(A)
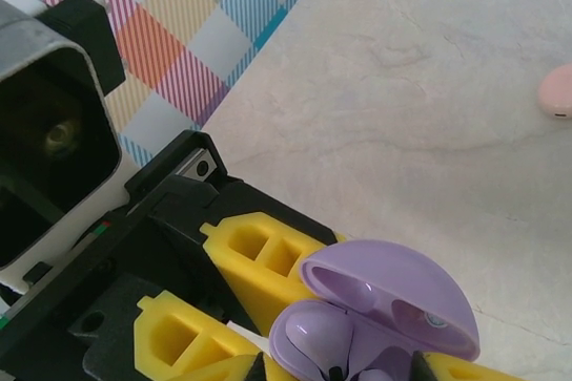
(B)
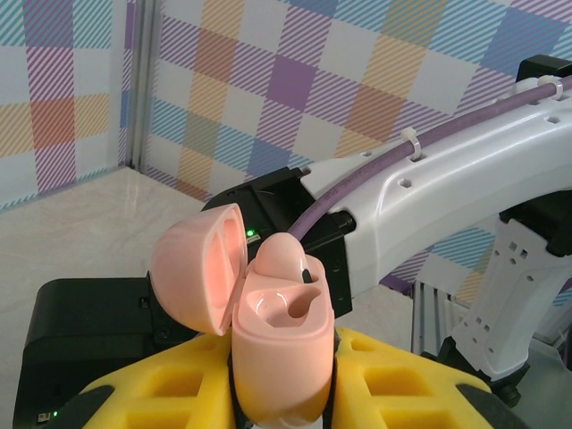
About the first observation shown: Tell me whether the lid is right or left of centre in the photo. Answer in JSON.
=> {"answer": "right"}
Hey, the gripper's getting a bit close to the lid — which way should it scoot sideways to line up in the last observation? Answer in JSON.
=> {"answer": "left"}
